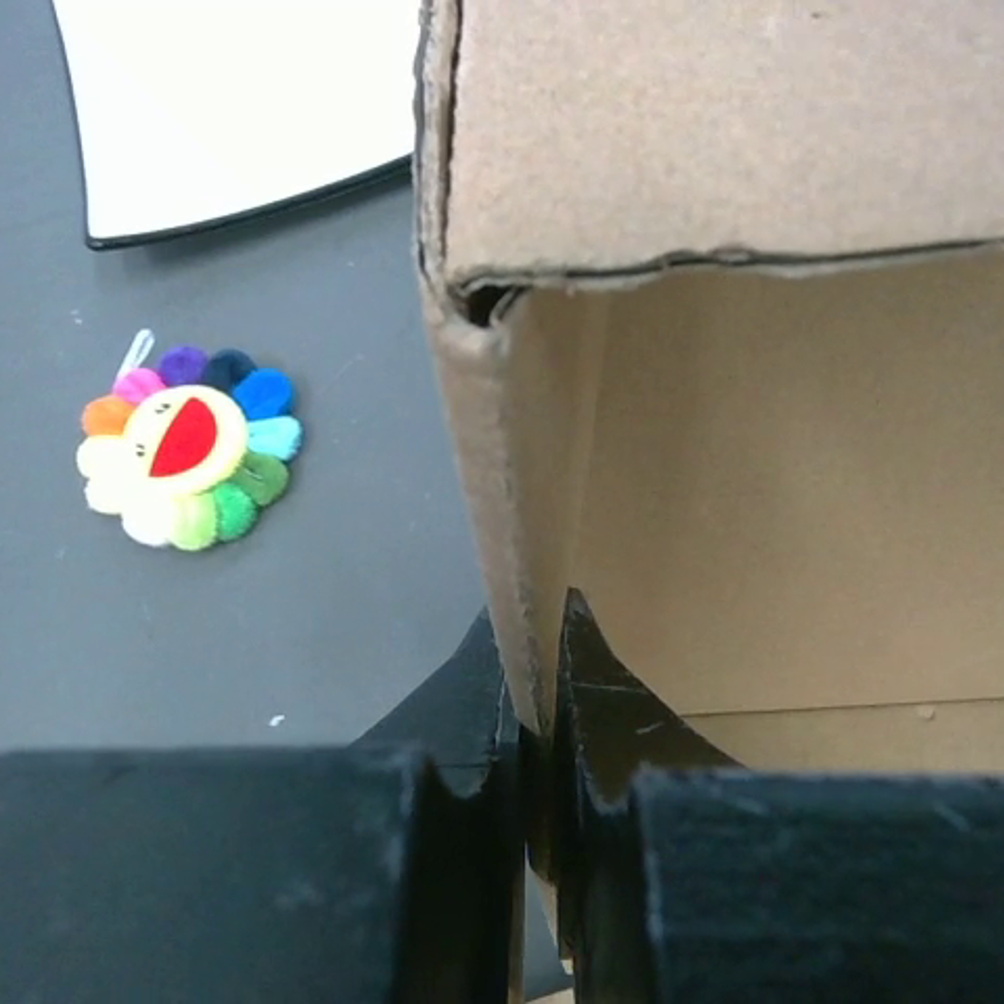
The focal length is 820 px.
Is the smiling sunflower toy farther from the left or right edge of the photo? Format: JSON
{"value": "right"}
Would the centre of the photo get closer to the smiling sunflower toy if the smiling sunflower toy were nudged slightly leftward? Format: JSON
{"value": "no"}
